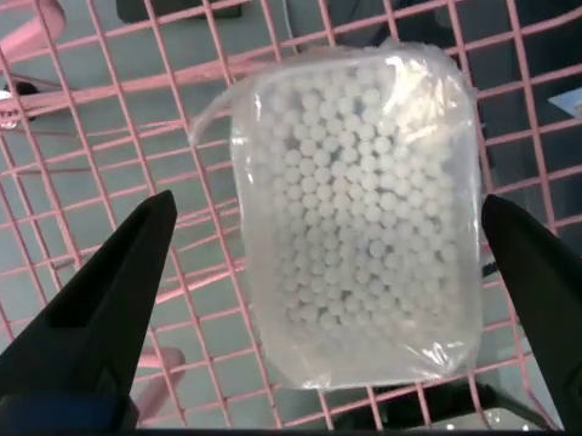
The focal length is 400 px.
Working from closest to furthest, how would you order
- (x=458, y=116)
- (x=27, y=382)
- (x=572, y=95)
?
(x=27, y=382) → (x=458, y=116) → (x=572, y=95)

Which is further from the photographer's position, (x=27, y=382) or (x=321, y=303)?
(x=321, y=303)

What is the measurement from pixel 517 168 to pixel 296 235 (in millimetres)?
254

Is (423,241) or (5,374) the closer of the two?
(5,374)

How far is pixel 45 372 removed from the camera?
0.069 meters

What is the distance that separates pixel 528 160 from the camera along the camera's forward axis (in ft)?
0.949

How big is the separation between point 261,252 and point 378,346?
0.131 feet

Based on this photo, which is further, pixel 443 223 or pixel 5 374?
pixel 443 223

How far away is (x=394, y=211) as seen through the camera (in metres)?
0.100

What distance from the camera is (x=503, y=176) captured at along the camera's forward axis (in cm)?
29.3

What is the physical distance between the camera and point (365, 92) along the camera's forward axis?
0.316 feet

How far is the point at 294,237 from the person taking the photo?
103 mm

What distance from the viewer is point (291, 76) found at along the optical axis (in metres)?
0.098

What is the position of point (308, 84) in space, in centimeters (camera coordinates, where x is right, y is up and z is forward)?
(0.4, 3.2, 9.7)

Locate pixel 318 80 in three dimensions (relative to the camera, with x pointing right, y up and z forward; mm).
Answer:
(7, 33, 97)

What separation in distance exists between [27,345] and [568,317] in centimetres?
10.6

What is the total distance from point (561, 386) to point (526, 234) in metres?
0.036

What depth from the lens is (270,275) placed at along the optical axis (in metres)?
0.106

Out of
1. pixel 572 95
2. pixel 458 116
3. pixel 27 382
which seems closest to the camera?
pixel 27 382

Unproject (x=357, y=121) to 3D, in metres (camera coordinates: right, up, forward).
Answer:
(0.016, 0.023, 0.097)

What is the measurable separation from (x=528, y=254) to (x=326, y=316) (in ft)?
0.171

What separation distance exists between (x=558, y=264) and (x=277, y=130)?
0.234 ft

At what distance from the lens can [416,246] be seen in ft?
0.332
